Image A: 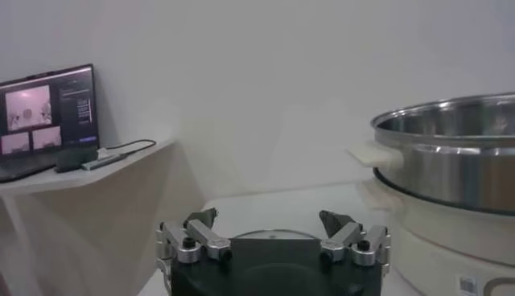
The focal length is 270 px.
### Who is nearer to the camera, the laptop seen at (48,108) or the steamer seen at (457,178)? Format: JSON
{"answer": "steamer"}

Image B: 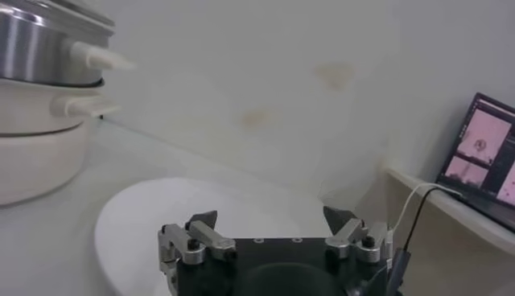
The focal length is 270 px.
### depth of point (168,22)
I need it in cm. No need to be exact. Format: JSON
{"answer_cm": 64}

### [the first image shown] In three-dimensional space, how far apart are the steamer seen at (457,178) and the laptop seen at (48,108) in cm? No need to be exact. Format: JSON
{"answer_cm": 99}

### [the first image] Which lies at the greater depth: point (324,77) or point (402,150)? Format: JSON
{"answer": "point (324,77)"}

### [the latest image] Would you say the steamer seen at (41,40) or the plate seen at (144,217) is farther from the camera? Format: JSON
{"answer": "plate"}

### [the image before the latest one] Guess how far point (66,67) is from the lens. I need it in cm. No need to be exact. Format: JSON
{"answer_cm": 80}

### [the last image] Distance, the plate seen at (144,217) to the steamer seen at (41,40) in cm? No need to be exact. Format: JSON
{"answer_cm": 23}

